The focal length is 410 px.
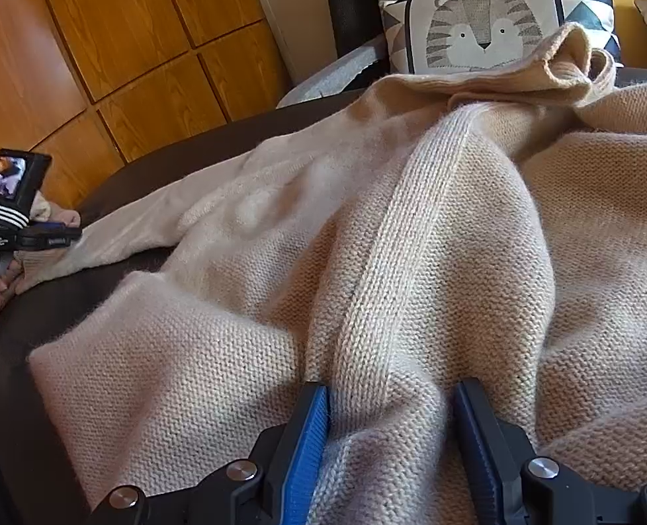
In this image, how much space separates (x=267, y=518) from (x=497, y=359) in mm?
74

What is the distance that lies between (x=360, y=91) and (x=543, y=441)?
46.5 centimetres

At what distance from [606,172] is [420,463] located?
0.141 m

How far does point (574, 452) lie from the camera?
77mm

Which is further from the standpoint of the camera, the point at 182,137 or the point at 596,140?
the point at 182,137

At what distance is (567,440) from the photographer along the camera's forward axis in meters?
0.082

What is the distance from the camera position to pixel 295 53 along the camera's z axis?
1.360m

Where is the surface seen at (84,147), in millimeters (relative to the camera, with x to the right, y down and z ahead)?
(-585, -279, 834)

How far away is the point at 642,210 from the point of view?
0.412 feet

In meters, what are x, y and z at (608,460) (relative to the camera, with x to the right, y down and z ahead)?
(0.065, 0.046, 0.069)

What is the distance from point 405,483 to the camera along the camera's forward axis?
0.278 ft

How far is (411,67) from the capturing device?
2.534 feet

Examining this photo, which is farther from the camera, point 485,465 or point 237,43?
point 237,43

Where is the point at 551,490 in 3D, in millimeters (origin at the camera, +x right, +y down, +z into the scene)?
(42, 43, 59)

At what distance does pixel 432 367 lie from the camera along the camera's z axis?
111 mm

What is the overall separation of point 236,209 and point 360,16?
0.939 meters

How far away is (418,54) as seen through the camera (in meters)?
0.755

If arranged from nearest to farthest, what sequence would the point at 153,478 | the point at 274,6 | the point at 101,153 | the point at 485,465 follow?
1. the point at 485,465
2. the point at 153,478
3. the point at 101,153
4. the point at 274,6

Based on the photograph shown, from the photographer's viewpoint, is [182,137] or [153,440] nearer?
[153,440]

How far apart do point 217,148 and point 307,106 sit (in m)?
0.136

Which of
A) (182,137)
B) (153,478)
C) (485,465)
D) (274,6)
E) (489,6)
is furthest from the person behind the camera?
(274,6)

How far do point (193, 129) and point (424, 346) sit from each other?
116.3cm

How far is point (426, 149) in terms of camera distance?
15.6 cm
